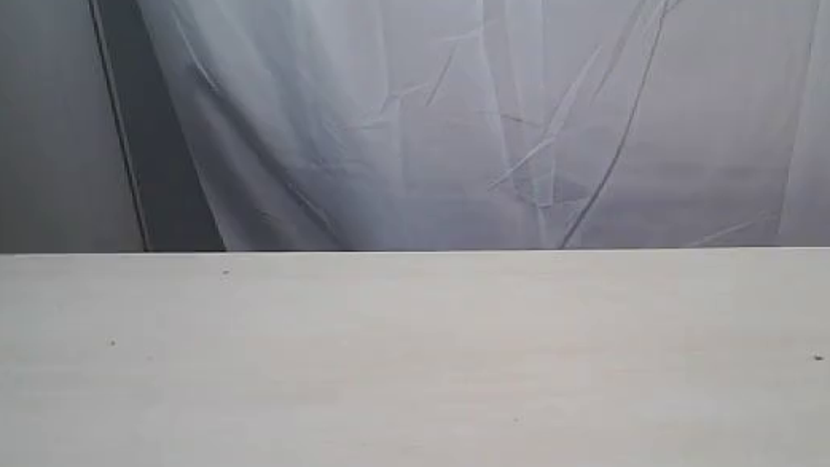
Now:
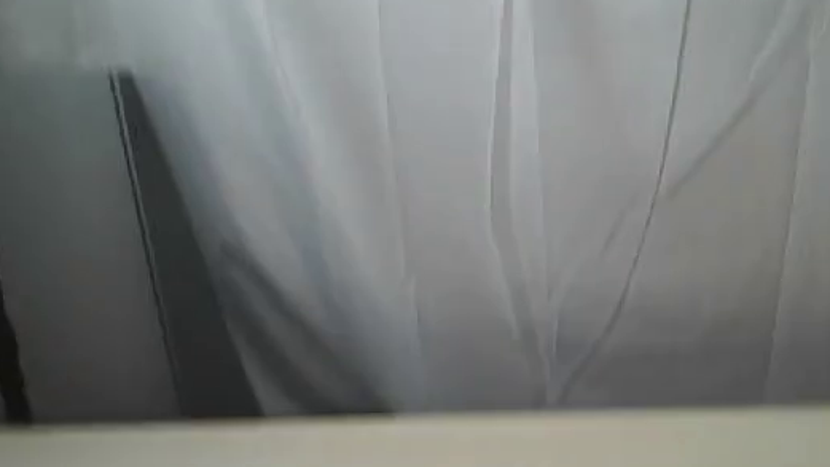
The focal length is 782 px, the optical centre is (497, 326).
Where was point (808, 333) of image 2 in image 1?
[822, 180]
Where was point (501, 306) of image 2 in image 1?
[492, 139]
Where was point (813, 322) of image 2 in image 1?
[828, 167]
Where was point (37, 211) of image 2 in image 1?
out of view
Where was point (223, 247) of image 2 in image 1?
[187, 65]
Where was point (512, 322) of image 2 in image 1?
[503, 158]
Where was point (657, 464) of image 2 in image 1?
[658, 288]
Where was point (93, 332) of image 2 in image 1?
[45, 158]
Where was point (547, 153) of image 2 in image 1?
out of view
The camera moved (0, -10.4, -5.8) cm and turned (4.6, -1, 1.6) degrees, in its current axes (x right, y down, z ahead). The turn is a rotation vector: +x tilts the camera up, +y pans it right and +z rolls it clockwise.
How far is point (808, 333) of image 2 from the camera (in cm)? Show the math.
Same point in image 1: (822, 180)
Lens distortion: small
Without the rotation = (822, 180) rotated by (-4.6, 1, -1.6) degrees = (831, 234)
Shift in y = 234 - 333 = -99 px
Pixels from centre = 234 - 326 = -92 px
Depth = (focal length * move down - pixels from centre * move ahead) / shift = (782 * (-10.4) - (-92) * (-5.8)) / (-99) = (-8132.8 - 533.6) / (-99) = -8666.4 / (-99) = 87.5 cm
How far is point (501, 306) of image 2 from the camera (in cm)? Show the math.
Same point in image 1: (492, 139)
Lens distortion: small
Without the rotation = (492, 139) rotated by (-4.6, 1, -1.6) degrees = (501, 204)
Shift in y = 204 - 306 = -102 px
Pixels from centre = 204 - 326 = -122 px
Depth = (focal length * move down - pixels from centre * move ahead) / shift = (782 * (-10.4) - (-122) * (-5.8)) / (-102) = (-8132.8 - 707.6) / (-102) = -8840.4 / (-102) = 86.7 cm
